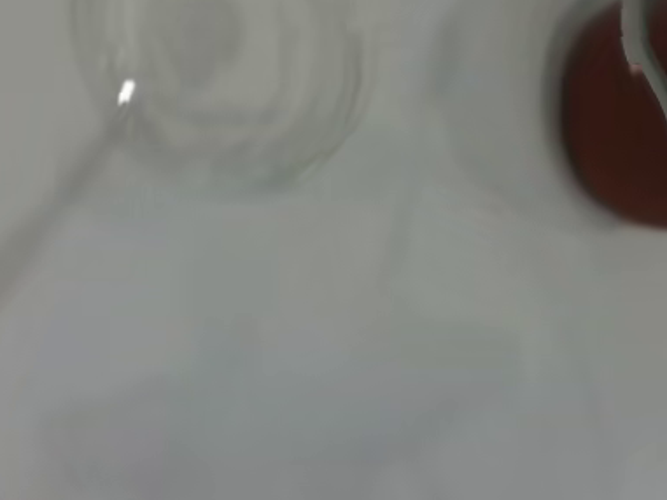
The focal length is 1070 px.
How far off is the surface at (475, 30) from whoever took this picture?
375 millimeters

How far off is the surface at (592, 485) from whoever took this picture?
418 millimeters

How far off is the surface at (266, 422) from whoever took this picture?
320 millimeters

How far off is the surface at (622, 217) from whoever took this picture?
424 millimeters

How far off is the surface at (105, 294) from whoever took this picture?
289 millimeters

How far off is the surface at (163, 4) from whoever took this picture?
301 millimeters

